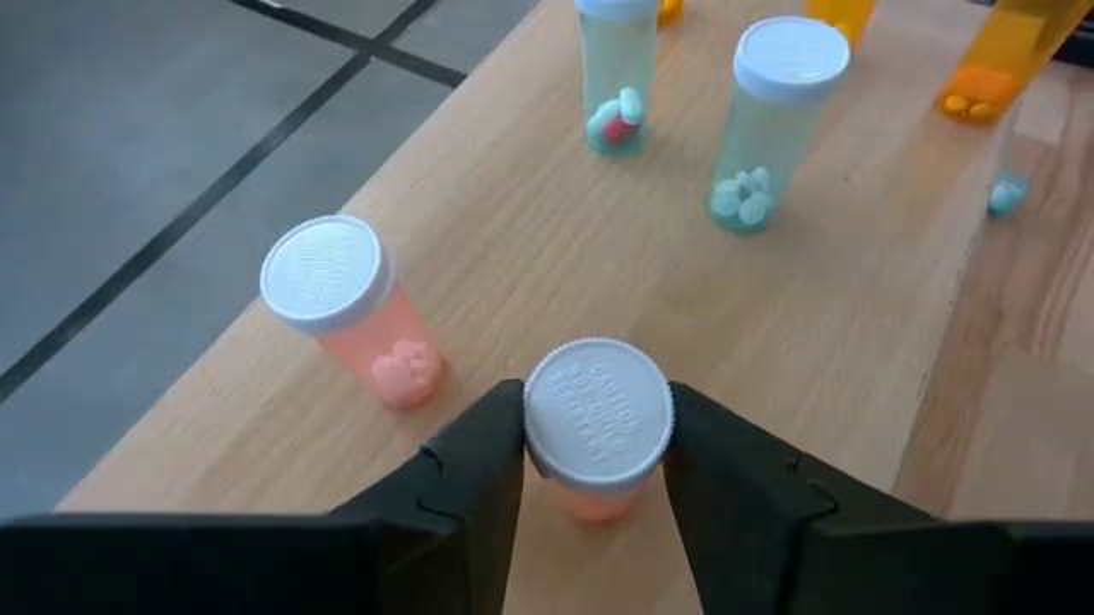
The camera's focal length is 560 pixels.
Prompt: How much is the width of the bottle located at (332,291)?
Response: Looks like 2.2 centimeters.

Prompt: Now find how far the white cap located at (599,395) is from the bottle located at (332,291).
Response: They're about 5.8 centimeters apart.

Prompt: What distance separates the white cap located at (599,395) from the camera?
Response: 9.6 centimeters.

